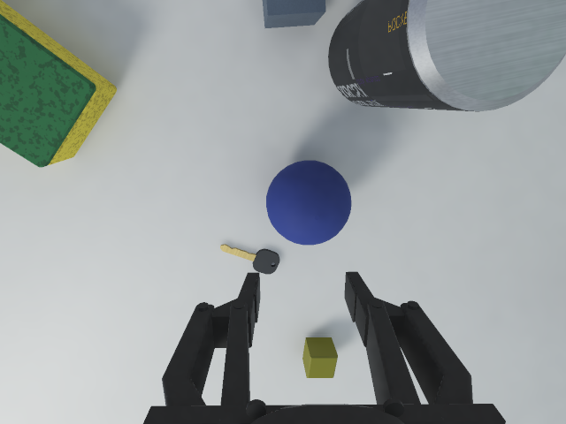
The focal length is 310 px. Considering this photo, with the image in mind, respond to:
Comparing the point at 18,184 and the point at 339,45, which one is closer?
the point at 339,45

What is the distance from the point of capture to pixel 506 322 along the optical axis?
317 mm

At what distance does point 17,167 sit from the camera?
22.0 cm

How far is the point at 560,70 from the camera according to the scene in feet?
0.777

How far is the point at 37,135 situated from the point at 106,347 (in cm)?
19.2

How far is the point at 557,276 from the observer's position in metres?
0.304

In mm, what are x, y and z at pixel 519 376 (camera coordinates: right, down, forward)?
(263, 183, 346)

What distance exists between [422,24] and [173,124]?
17.0 cm

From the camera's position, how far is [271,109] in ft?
0.737

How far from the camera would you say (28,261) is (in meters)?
0.243

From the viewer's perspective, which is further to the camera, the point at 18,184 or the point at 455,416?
the point at 18,184

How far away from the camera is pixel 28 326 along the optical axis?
0.860 feet

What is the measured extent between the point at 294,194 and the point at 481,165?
0.560ft

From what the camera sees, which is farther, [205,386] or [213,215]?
[205,386]

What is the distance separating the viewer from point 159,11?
7.78 inches

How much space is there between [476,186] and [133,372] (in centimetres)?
34.7

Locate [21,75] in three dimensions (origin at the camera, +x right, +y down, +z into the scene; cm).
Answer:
(-14.2, -7.4, 17.0)

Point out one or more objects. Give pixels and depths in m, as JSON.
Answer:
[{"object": "cube", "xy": [319, 358], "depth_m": 0.274}, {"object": "key", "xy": [257, 259], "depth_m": 0.260}, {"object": "can", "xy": [447, 52], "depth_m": 0.108}, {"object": "sponge", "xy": [45, 93], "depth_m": 0.174}, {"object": "ball", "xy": [309, 202], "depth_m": 0.190}]
